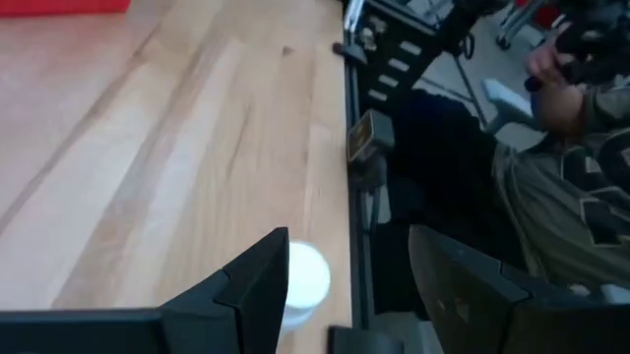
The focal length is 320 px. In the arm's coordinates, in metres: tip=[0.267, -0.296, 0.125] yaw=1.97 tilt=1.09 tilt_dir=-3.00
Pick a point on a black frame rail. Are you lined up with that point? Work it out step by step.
Black frame rail: pixel (353, 98)
Going straight down, the gripper lands at: (238, 330)
Offset right in the picture ≈ 0.109 m
Offset up in the picture ≈ 0.304 m
Picture right, in the arm's axes = (cos(yaw), sin(yaw)) = (cos(1.97), sin(1.97)) = (-0.389, 0.921)
Picture up, in the arm's axes = (-sin(yaw), cos(yaw)) = (-0.921, -0.389)
Move = offset right × picture right + offset up × picture up = 0.109 × (-0.389, 0.921) + 0.304 × (-0.921, -0.389) = (-0.322, -0.018) m
New position = tip + move = (0.267, -0.296) + (-0.322, -0.018) = (-0.055, -0.314) m
Distance to move = √((-0.322)² + (-0.018)²) = 0.323 m
Lined up (within 0.02 m)? 0.323 ≥ 0.02, so no
